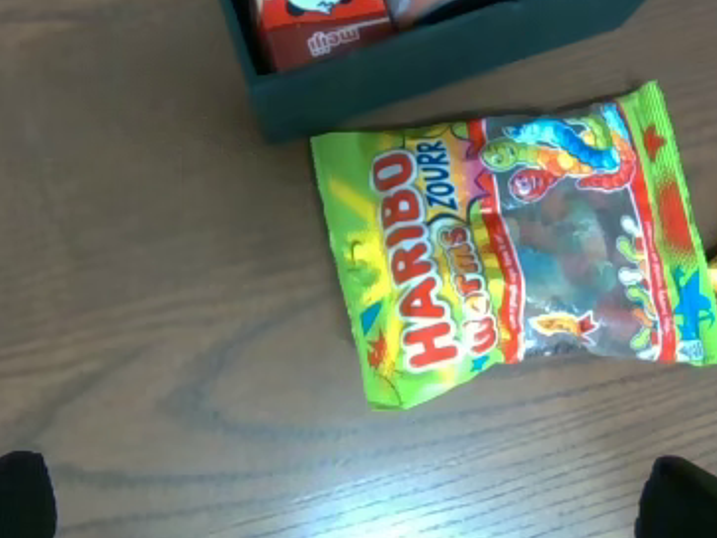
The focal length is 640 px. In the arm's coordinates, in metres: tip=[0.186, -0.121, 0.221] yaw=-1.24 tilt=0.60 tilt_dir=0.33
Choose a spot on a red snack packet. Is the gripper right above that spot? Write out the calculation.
Red snack packet: pixel (320, 10)
Where the gripper would land: (337, 393)
Error right in the picture ~ -0.009 m
Error up in the picture ~ 0.177 m
Picture right, in the arm's axes = (cos(yaw), sin(yaw)) = (cos(-1.24), sin(-1.24)) = (0.325, -0.946)
Picture up, in the arm's axes = (-sin(yaw), cos(yaw)) = (0.946, 0.325)
Move = error right * picture right + error up * picture up = -0.009 * (0.325, -0.946) + 0.177 * (0.946, 0.325) = (0.165, 0.066) m
Target = tip + move = (0.186, -0.121) + (0.165, 0.066) = (0.351, -0.055) m
Length of the move = sqrt(0.165**2 + 0.066**2) = 0.178 m
Lined up (within 0.02 m)? 0.178 >= 0.02, so no
